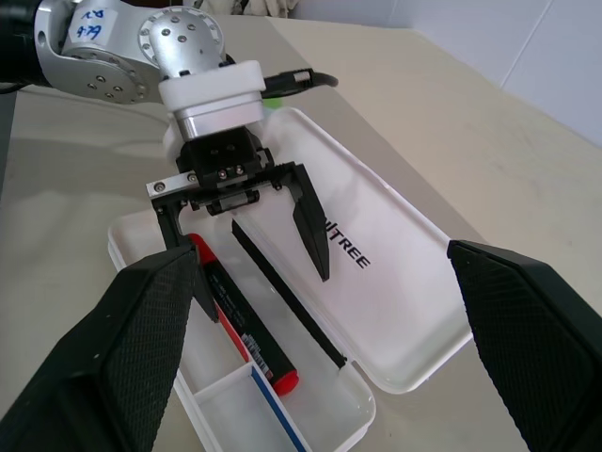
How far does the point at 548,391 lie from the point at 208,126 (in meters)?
0.153

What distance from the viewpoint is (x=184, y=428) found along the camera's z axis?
196mm

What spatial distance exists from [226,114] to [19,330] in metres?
0.176

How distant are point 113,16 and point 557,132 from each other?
64.9 centimetres

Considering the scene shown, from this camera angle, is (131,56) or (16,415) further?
(131,56)

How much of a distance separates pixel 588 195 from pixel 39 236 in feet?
1.944

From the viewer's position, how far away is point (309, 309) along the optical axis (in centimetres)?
24.5

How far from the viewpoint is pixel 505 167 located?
1.549 feet

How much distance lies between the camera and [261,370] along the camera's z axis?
0.700 feet

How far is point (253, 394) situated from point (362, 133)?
1.121 feet

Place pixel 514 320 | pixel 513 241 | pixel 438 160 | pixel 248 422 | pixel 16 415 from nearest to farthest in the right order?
pixel 16 415 < pixel 514 320 < pixel 248 422 < pixel 513 241 < pixel 438 160

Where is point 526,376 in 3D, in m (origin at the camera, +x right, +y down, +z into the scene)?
(0.044, 0.029, 0.070)

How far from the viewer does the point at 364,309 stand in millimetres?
230

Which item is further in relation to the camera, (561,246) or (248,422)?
(561,246)

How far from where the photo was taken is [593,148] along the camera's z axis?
573mm

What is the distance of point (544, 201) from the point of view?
0.432m

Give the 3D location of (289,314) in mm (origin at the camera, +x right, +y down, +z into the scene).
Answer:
(-3, 61, 255)

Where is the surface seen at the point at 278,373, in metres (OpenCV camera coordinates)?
(-0.008, 0.084, 0.210)

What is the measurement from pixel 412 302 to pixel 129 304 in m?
0.180

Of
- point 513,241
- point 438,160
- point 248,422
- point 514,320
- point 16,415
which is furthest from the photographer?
point 438,160

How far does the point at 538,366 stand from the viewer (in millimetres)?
67

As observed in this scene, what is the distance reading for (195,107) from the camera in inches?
6.49

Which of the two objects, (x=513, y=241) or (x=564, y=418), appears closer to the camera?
(x=564, y=418)
